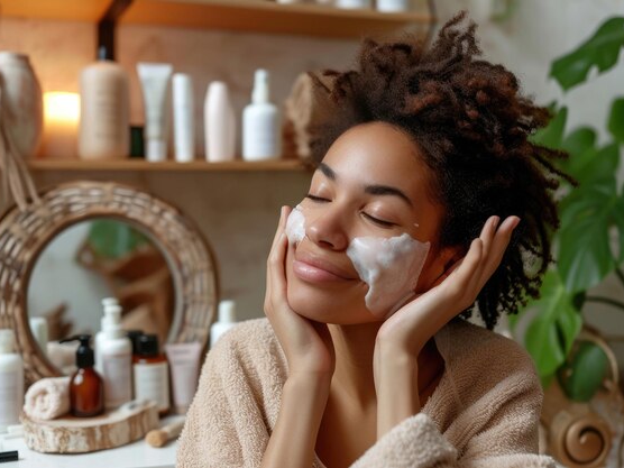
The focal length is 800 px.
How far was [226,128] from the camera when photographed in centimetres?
149

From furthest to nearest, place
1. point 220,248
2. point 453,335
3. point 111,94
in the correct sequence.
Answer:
point 220,248 > point 111,94 > point 453,335

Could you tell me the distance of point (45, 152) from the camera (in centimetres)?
149

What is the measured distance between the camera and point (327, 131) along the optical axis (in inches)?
43.2

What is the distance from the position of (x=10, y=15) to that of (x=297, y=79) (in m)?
0.55

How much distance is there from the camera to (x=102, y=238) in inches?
57.8

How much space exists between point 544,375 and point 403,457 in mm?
743

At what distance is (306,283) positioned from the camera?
0.90 meters

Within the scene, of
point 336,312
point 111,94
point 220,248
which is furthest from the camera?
point 220,248

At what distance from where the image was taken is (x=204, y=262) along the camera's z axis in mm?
1496

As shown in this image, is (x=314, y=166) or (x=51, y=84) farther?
(x=51, y=84)

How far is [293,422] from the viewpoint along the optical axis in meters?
0.91

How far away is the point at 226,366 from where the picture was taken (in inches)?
39.9

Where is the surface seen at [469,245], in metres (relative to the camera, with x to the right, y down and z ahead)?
(0.19, 0.01, 0.97)

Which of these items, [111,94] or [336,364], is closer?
[336,364]

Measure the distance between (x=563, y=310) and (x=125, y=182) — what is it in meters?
0.88

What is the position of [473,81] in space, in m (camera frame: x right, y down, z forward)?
(0.19, -0.18, 0.92)

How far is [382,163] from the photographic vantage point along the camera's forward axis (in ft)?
2.98

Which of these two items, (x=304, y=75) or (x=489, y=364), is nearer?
(x=489, y=364)

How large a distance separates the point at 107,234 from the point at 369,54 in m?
0.68

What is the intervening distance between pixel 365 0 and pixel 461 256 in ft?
2.38

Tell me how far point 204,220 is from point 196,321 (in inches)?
9.3

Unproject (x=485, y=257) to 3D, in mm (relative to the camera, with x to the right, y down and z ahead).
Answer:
(201, 27, 919)
